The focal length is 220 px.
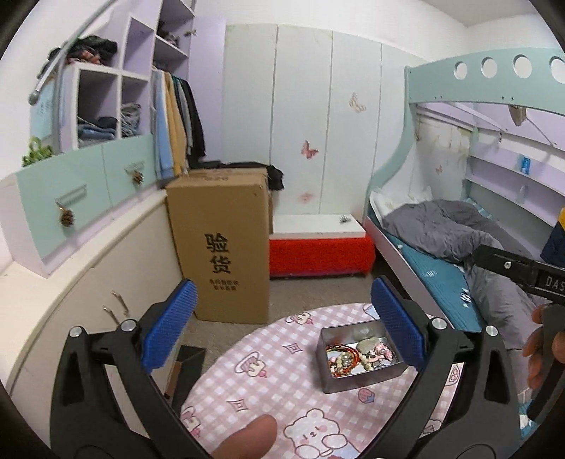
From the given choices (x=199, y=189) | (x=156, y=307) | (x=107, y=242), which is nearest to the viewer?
(x=156, y=307)

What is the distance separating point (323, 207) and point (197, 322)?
4.017 ft

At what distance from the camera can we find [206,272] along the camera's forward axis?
1018 mm

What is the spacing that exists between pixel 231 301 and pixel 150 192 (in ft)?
2.309

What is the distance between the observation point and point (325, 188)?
1.627 meters

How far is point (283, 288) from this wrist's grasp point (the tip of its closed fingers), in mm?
1415

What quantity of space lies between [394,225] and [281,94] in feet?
3.827

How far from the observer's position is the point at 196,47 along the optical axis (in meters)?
1.059

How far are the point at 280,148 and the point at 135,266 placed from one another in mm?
1193

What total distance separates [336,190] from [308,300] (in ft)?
2.745

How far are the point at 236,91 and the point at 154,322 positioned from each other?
1.555 meters

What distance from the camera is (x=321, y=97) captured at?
1.353 m

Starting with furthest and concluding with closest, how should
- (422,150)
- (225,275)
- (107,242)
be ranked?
1. (422,150)
2. (225,275)
3. (107,242)

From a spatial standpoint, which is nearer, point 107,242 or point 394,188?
point 107,242

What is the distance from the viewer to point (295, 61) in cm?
123.4

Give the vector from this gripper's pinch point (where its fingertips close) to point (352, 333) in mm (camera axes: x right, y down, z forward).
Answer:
(116, 162, 188)

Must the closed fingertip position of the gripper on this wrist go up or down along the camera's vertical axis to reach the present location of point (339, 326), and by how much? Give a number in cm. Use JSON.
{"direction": "down", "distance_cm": 13.6}

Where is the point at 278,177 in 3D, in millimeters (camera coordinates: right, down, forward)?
(-37, -254, 1355)

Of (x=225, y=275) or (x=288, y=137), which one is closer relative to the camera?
(x=225, y=275)

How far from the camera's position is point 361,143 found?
149.5 centimetres

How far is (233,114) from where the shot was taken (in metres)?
1.365

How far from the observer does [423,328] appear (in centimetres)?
6.6

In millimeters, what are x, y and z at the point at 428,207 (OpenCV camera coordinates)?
(1065, -78, 1355)

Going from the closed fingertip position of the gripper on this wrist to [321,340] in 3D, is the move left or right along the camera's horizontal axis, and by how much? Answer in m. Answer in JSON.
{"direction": "right", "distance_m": 0.056}

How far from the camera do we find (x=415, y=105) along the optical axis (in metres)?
1.336

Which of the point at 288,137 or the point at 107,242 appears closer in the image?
the point at 107,242

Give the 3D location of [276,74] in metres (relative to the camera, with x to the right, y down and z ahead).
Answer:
(-0.055, -0.982, 1.271)
